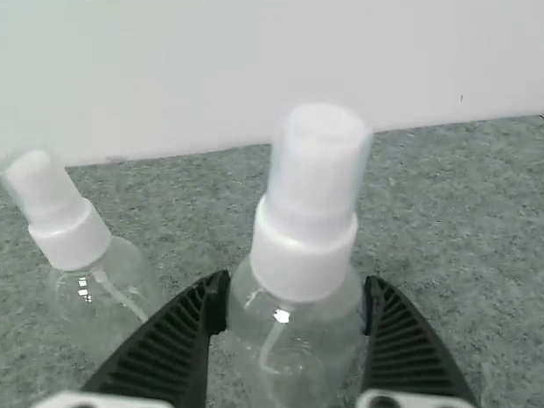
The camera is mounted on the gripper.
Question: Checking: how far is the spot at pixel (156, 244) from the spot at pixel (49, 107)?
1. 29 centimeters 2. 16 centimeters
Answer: 2. 16 centimeters

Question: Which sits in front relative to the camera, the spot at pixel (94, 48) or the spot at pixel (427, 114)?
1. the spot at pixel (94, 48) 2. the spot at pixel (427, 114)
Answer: 1. the spot at pixel (94, 48)

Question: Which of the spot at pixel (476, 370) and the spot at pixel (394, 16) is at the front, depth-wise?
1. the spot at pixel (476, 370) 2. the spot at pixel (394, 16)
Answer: 1. the spot at pixel (476, 370)

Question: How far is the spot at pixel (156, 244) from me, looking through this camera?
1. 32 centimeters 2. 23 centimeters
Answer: 1. 32 centimeters

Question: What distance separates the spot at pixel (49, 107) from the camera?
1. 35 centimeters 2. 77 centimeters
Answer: 1. 35 centimeters

